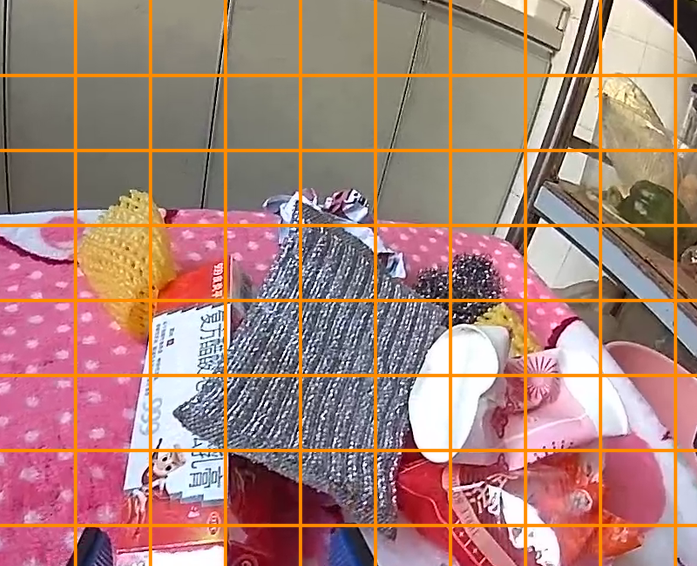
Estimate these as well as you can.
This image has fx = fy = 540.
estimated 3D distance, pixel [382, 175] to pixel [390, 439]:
105.2 cm
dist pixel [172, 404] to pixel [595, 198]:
67.0 cm
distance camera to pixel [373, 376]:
21.8 cm
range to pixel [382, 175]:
120.8 cm
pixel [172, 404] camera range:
18.3 cm
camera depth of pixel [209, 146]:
101.8 cm
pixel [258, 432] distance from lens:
16.6 cm
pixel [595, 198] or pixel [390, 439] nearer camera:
pixel [390, 439]
